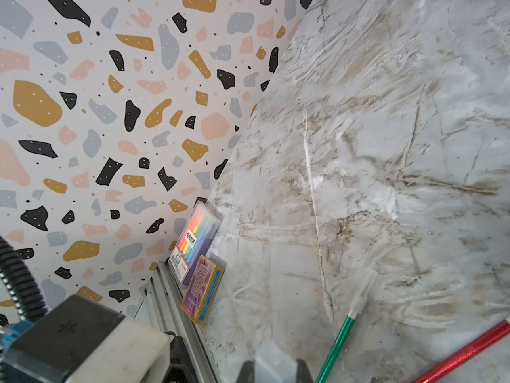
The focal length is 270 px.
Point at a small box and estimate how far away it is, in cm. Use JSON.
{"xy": [206, 274], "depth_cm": 43.9}
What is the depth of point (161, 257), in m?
0.63
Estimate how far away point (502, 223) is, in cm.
20.5
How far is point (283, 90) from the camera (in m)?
0.49
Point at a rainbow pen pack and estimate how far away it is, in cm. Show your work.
Pixel: (204, 224)
Endpoints: (176, 277), (211, 207)
Size in the image = sqrt((211 - 176)^2 + (277 - 207)^2) = 78 px
Physical size: about 14.1 cm
Distance = focal length * physical size / size in the image = 270 * 14.1 / 78 = 48.8 cm
